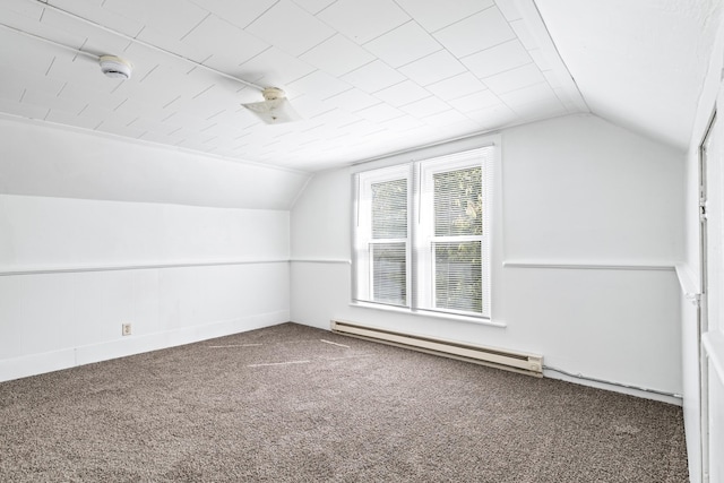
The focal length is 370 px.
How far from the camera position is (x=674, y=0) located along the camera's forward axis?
1022 mm

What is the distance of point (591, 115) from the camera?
2.95m

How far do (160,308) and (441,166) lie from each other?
141 inches

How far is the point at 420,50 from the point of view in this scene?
6.67 ft

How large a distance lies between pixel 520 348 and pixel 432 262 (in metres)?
1.22

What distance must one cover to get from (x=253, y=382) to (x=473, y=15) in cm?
305

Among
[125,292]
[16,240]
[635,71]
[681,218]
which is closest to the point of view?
[635,71]

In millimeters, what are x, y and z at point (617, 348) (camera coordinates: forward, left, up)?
(2811, -1946, -820)

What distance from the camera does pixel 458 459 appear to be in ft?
6.51

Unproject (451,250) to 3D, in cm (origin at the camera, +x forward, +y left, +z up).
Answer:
(389, -95, -10)

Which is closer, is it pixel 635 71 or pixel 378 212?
pixel 635 71

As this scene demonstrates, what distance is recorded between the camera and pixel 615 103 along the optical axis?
7.70ft

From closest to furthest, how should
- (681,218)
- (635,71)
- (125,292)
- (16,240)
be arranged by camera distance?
(635,71), (681,218), (16,240), (125,292)

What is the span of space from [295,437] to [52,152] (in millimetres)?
3165

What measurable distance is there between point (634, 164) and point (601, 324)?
1239 millimetres

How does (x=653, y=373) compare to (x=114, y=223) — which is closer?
(x=653, y=373)

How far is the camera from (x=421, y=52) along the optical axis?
2059mm

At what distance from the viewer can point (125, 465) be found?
77.5 inches

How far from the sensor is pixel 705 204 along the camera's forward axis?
1637 millimetres

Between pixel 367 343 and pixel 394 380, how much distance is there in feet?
3.93

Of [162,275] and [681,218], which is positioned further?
[162,275]

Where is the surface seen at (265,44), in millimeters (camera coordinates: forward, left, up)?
(1931, 507, 1032)

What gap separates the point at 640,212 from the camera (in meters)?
2.73
